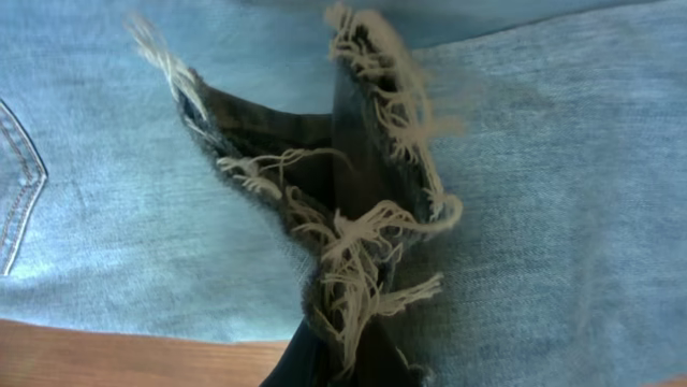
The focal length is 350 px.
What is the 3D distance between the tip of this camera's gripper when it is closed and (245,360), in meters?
0.238

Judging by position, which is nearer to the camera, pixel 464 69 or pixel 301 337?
pixel 301 337

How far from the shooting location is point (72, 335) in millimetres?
295

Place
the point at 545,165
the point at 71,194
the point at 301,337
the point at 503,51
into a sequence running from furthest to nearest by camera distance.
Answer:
the point at 71,194 → the point at 545,165 → the point at 503,51 → the point at 301,337

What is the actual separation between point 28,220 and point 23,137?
5.4 cm

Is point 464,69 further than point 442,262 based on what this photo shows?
No

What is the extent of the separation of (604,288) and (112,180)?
1.026ft

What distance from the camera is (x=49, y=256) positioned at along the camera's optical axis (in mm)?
227

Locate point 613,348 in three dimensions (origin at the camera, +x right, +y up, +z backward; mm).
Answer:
(175, -100, -221)

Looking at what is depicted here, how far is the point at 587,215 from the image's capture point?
0.659 feet

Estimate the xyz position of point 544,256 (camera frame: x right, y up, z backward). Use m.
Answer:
(0.122, -0.038, -0.206)

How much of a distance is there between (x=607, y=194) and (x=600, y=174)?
1.3 cm

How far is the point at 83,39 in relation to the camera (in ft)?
0.600

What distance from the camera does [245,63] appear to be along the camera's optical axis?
0.184 meters

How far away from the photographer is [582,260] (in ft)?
0.682

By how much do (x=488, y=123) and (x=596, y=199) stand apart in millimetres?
79

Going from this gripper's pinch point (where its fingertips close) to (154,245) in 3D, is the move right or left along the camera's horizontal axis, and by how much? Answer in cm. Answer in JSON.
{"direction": "left", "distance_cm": 12.1}

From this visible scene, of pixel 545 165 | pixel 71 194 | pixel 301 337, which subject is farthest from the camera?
pixel 71 194

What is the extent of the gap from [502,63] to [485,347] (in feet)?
0.546

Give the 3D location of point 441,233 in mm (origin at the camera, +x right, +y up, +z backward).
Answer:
(60, -24, -204)

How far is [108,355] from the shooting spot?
30.3 cm

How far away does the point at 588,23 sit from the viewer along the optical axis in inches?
6.40

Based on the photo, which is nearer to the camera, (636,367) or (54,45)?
(54,45)

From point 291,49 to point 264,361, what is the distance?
0.245 meters

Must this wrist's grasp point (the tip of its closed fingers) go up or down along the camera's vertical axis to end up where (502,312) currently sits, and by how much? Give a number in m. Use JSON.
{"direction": "down", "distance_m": 0.039}

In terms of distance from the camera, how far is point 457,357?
8.45 inches

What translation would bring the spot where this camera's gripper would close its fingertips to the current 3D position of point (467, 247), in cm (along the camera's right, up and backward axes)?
(7.6, 0.2, -11.2)
